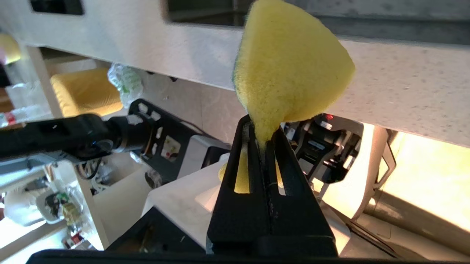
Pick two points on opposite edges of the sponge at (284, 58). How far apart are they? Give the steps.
Actual span ≈ 6.0 cm
Edges: (237, 94), (326, 28)
Span in the image = √((326 − 237)² + (94 − 28)²) = 111 px
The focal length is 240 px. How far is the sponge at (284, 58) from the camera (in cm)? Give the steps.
Depth = focal length × actual span ÷ span in the image = 240 × 6.0 ÷ 111 = 13.0 cm
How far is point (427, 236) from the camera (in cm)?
109.0
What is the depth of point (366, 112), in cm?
31.6
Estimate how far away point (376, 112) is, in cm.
31.0
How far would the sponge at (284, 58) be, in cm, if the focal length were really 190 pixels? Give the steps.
Depth = focal length × actual span ÷ span in the image = 190 × 6.0 ÷ 111 = 10.3 cm
